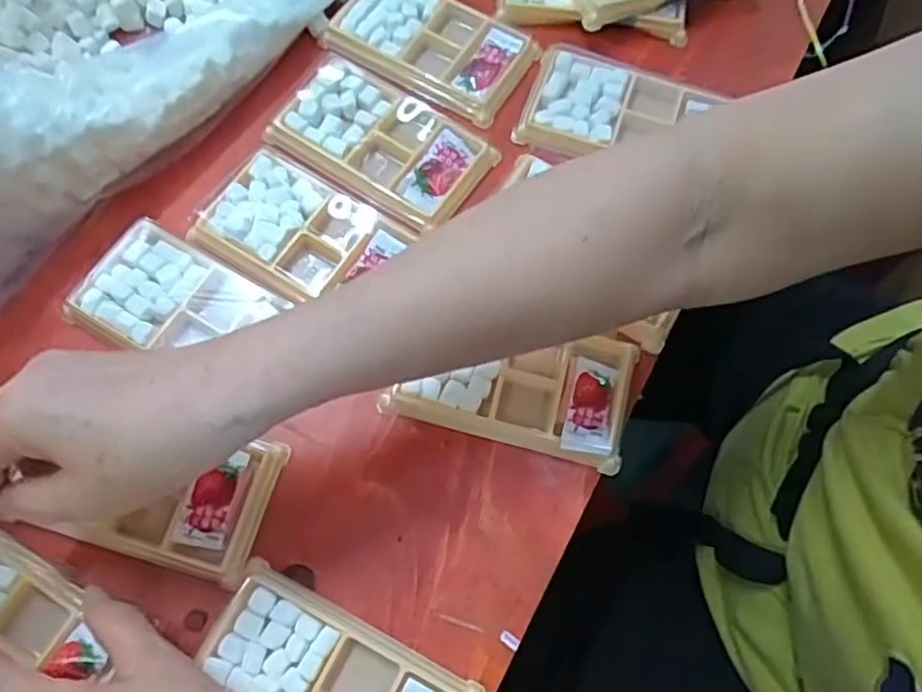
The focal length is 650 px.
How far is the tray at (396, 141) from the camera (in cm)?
42.2
